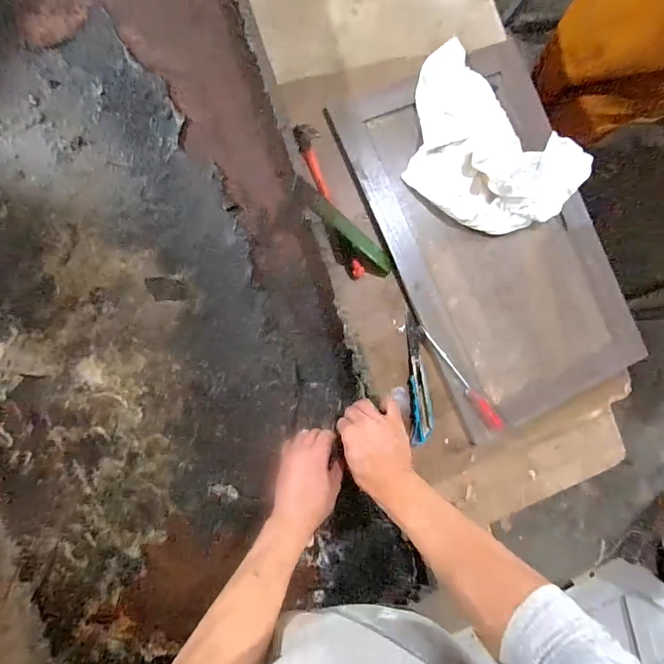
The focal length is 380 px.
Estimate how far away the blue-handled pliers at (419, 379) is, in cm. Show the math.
Opposite edges: (411, 311), (417, 445)
Real size across the line of sight ≈ 23.7 cm
Size in the image = √((417 - 411)² + (445 - 311)²) = 134 px
Distance = focal length · real size / size in the image = 380 · 23.7 / 134 = 67.2 cm
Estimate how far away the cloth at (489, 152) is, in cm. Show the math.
Opposite edges: (423, 62), (573, 194)
Real size across the line of sight ≈ 34.6 cm
Size in the image = √((573 - 423)² + (194 - 62)²) = 200 px
Distance = focal length · real size / size in the image = 380 · 34.6 / 200 = 65.7 cm
